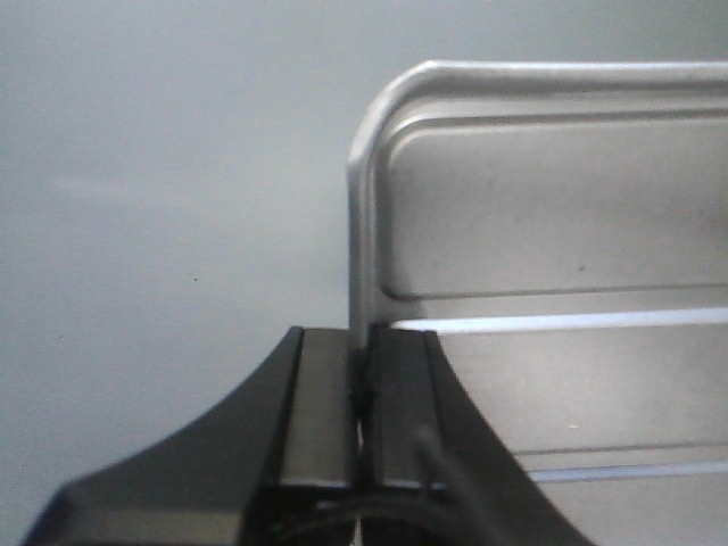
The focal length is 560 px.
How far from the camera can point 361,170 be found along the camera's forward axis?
109 mm

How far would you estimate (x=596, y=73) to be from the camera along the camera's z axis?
0.118m

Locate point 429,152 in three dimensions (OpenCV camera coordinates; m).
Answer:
(0.017, -0.020, 0.121)

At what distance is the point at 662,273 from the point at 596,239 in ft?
0.065

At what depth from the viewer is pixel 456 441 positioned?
0.081m

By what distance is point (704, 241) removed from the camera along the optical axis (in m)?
0.134

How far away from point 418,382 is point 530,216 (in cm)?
5.4

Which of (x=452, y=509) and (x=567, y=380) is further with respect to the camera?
(x=567, y=380)

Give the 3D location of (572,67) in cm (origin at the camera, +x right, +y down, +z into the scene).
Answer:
(4.7, -3.8, 12.0)

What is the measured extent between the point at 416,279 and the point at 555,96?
4.9 centimetres

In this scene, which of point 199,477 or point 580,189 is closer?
point 199,477

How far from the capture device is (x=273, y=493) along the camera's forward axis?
7.4cm

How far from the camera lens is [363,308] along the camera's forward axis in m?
0.115

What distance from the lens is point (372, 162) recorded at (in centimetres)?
11.3

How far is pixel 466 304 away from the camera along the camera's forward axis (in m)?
0.133

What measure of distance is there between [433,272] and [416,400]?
43mm

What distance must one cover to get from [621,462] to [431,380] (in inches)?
3.41

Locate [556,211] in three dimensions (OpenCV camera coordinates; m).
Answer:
(0.048, -0.008, 0.129)

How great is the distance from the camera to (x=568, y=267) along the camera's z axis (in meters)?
0.134

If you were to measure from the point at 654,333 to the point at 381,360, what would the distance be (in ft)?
0.264

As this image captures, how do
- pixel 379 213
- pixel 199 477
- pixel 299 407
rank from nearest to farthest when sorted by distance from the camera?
pixel 199 477
pixel 299 407
pixel 379 213

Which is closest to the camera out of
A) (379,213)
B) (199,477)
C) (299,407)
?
(199,477)
